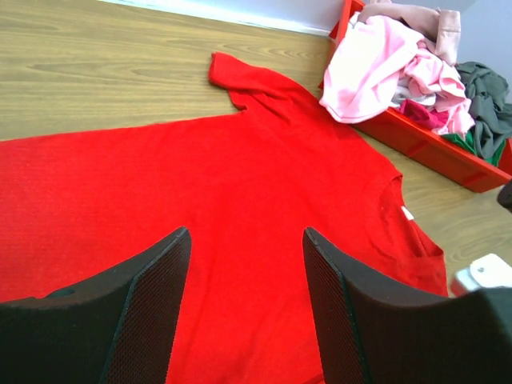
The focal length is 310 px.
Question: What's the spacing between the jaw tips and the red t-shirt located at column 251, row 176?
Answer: It's 29.8cm.

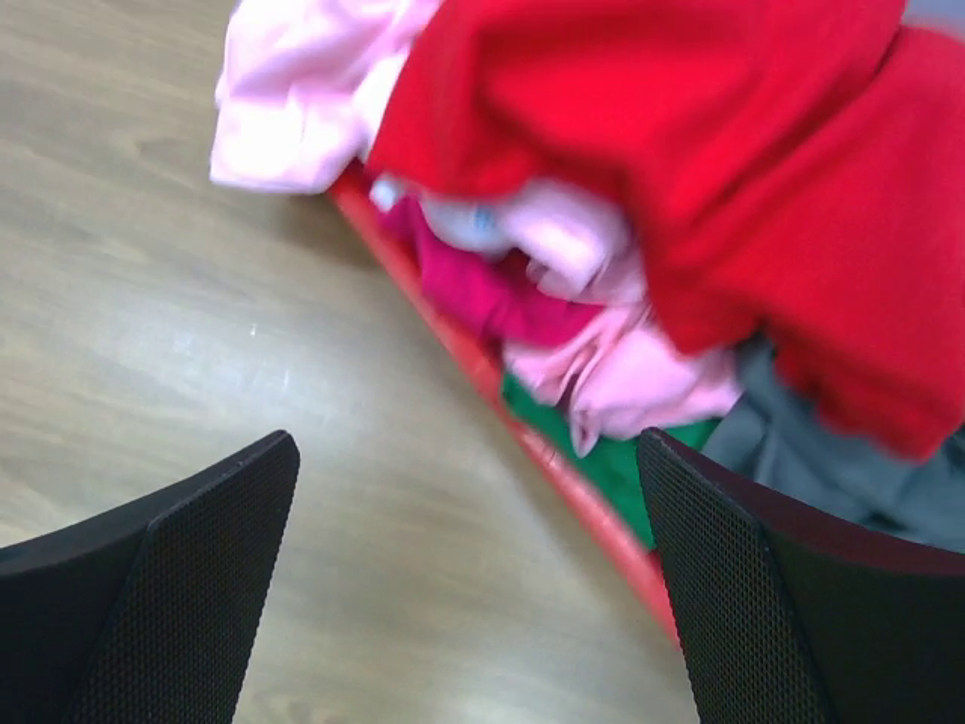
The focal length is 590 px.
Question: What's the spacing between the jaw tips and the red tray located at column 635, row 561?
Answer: It's 15.2cm.

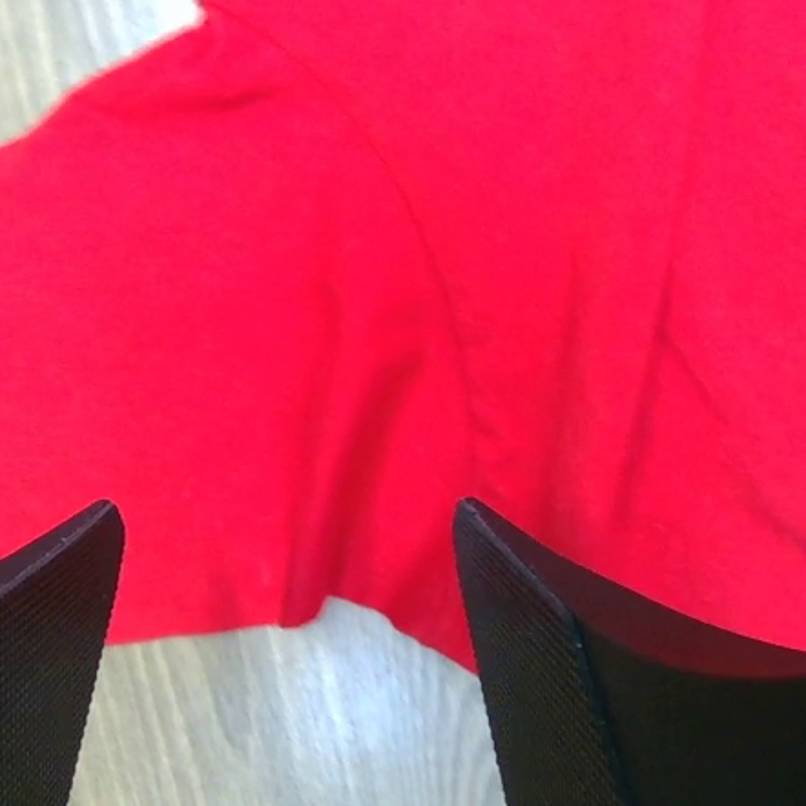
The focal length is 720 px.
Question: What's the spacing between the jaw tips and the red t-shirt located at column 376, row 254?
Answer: It's 8.8cm.

